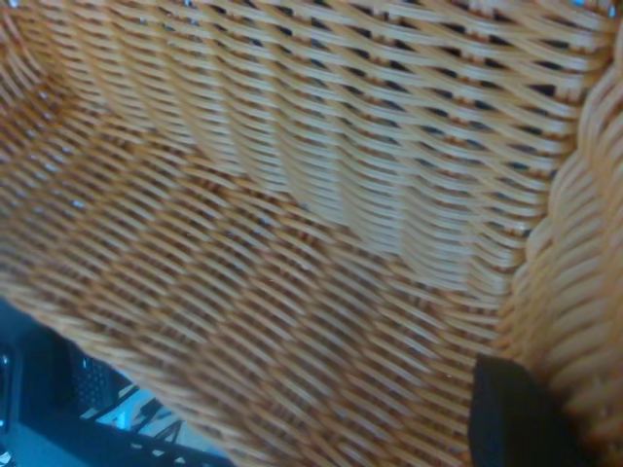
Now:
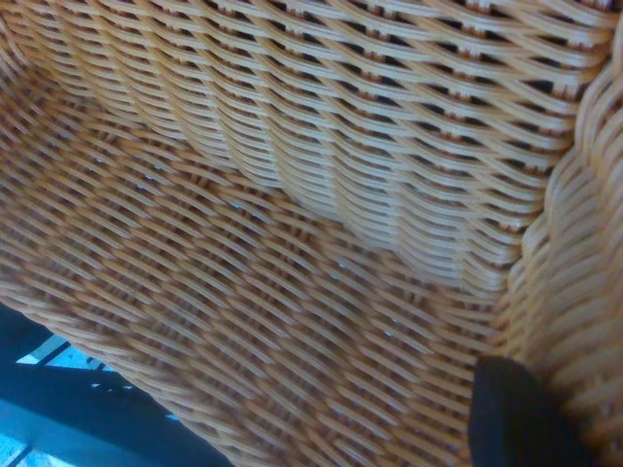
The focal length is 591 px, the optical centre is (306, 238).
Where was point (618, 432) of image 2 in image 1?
on the gripper
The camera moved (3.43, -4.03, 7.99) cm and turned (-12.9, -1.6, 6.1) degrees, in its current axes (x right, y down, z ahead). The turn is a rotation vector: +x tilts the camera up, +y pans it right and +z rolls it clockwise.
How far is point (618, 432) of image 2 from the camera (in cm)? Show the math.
Same point in image 1: it moves with the camera, so can't triangulate
Depth ≈ 8.7 cm
